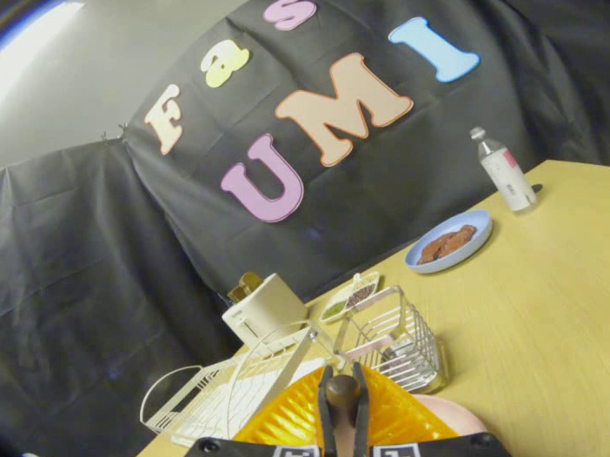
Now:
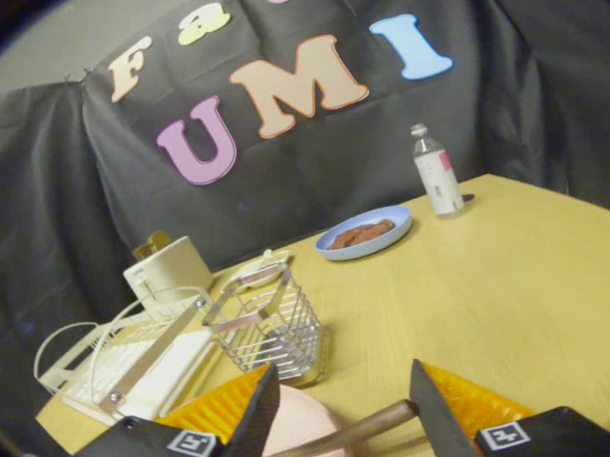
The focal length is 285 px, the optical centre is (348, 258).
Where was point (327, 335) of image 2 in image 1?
[441, 344]
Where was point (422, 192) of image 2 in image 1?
[492, 192]
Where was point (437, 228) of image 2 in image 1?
[517, 224]
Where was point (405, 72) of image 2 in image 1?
[439, 76]
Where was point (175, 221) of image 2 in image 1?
[258, 261]
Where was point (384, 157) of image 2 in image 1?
[444, 164]
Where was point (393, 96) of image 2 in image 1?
[436, 101]
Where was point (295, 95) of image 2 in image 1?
[344, 119]
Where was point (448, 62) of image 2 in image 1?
[474, 57]
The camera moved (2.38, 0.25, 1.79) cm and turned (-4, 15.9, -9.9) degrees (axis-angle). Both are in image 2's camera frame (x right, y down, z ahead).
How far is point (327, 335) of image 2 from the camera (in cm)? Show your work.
Match in image 1: (441, 344)
Lens distortion: too large to triangulate
Estimated depth ≈ 29.7 cm
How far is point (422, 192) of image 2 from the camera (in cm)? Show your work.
Match in image 1: (492, 192)
Lens distortion: too large to triangulate
Estimated depth ≈ 79.7 cm
